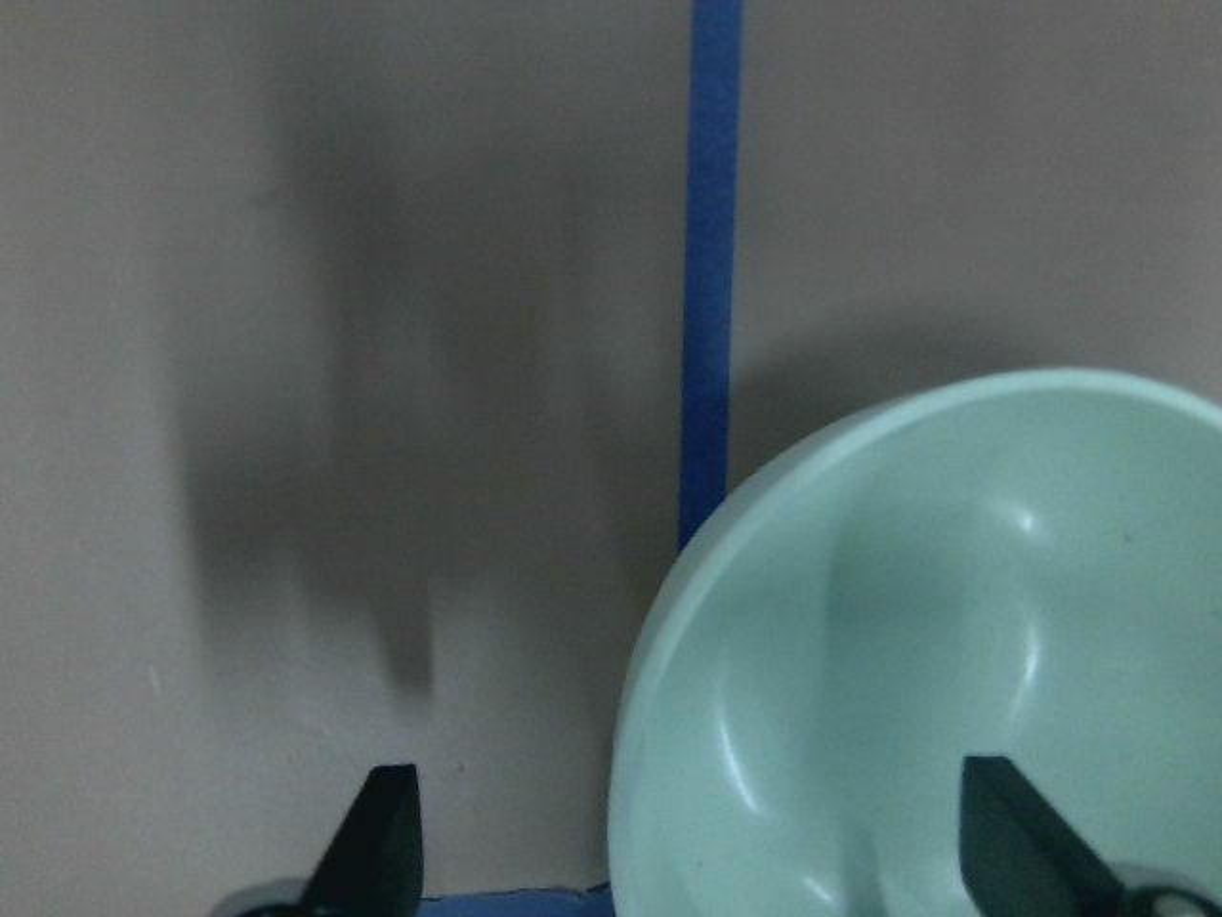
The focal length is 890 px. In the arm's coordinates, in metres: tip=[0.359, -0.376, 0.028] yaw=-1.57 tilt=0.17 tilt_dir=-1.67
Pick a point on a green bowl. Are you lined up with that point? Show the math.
Green bowl: at (978, 568)
Where the gripper would land: (676, 762)
Error right in the image ≈ 0.070 m
Error up in the image ≈ 0.030 m
Image right, in the arm's axes = (cos(yaw), sin(yaw)) = (cos(-1.57), sin(-1.57)) = (0.001, -1.000)
Image up, in the arm's axes = (-sin(yaw), cos(yaw)) = (1.000, 0.001)
Move = error right * image right + error up * image up = 0.070 * (0.001, -1.000) + 0.030 * (1.000, 0.001) = (0.030, -0.070) m
Target = tip + move = (0.359, -0.376) + (0.030, -0.070) = (0.389, -0.446) m
Distance to move = sqrt(0.030^2 + (-0.070)^2) = 0.076 m
Lined up (within 0.02 m)? 0.076 >= 0.02, so no
